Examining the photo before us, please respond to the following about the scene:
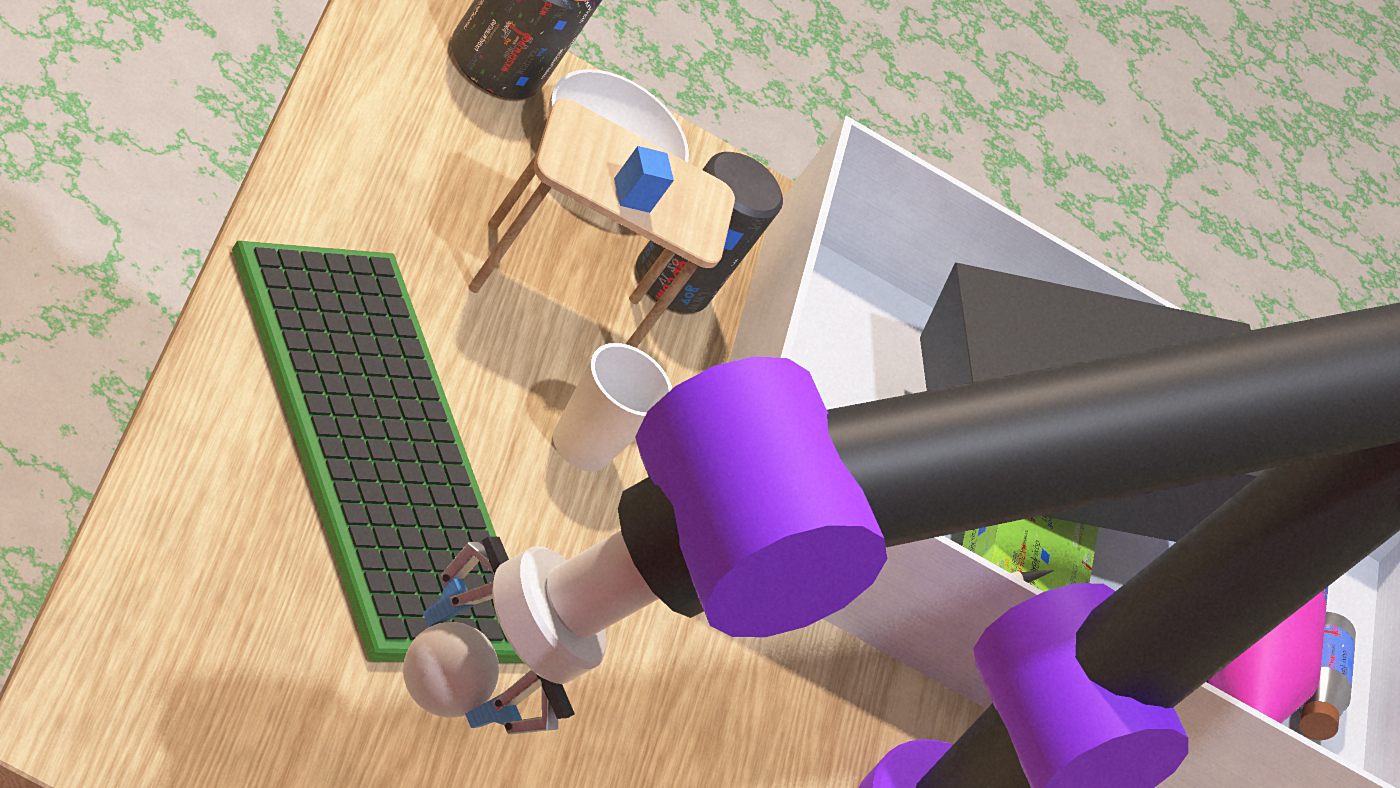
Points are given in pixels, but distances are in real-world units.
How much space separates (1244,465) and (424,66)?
3.066ft

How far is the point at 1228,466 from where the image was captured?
2.294 meters

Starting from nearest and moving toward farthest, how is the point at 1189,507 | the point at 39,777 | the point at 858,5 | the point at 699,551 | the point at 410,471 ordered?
the point at 699,551 < the point at 39,777 < the point at 410,471 < the point at 1189,507 < the point at 858,5

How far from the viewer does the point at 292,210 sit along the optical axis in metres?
2.820

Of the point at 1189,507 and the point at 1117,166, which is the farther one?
the point at 1117,166

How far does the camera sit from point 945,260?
3092mm

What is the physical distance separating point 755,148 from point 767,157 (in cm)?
1.8

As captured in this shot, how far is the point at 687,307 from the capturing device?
9.705 feet

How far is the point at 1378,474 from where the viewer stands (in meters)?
2.438

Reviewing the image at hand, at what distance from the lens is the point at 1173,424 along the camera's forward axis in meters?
2.259

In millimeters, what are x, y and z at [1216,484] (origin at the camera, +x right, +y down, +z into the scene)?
(389, 68, 2897)

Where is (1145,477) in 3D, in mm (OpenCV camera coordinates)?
(262, 49, 2265)

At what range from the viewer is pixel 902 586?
278.9 cm

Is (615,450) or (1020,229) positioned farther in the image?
(1020,229)

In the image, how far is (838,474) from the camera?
2151mm

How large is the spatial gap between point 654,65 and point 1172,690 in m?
2.067

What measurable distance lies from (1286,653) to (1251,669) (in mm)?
30

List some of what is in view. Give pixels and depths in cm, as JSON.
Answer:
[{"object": "ball", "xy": [450, 669], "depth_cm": 225.1}, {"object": "bottle", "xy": [1331, 681], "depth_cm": 300.1}]
